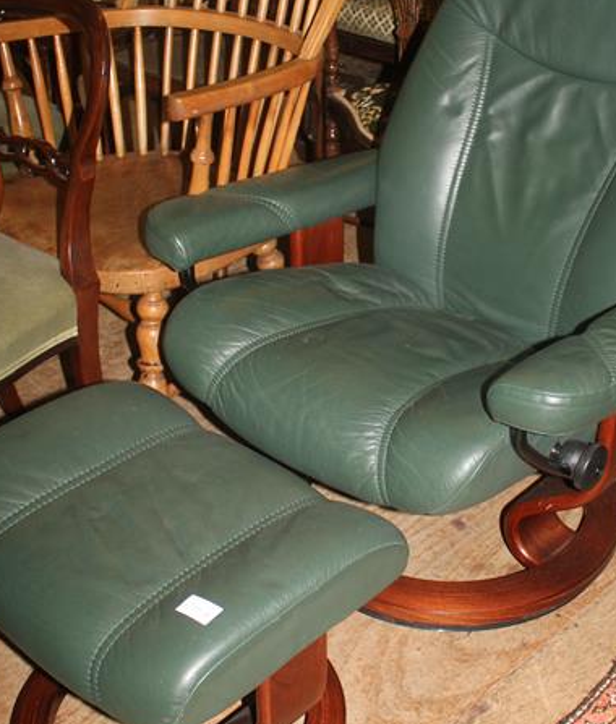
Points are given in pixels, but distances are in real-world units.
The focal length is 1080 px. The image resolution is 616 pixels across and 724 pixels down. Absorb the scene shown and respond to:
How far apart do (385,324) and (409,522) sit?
45 centimetres

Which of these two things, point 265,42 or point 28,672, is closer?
point 28,672

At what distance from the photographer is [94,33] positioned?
5.55 feet

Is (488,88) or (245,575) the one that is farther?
(488,88)

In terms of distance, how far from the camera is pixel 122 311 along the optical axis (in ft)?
7.02

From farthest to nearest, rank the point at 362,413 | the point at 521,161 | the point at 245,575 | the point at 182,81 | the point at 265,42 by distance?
the point at 182,81 → the point at 265,42 → the point at 521,161 → the point at 362,413 → the point at 245,575

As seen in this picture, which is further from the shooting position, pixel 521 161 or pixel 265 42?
pixel 265 42

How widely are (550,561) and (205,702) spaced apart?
2.72 ft

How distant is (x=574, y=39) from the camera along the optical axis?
5.68ft

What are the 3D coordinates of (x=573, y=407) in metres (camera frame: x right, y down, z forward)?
(0.32, 0.06, 1.31)

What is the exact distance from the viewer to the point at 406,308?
187 centimetres

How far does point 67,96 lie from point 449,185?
79 cm

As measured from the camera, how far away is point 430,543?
1971mm

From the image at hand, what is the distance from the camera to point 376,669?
1727 mm

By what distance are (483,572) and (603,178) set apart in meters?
0.71

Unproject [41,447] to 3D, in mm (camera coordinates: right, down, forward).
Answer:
(-365, 118, 1502)

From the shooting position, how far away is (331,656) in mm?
1755

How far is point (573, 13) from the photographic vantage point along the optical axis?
1718 millimetres

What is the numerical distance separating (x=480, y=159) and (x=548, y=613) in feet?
2.54

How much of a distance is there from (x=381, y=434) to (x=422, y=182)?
561mm

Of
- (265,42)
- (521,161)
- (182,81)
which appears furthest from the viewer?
(182,81)

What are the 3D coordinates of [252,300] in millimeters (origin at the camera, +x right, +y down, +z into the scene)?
(-90, -99, 1747)

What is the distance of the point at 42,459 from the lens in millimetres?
1481
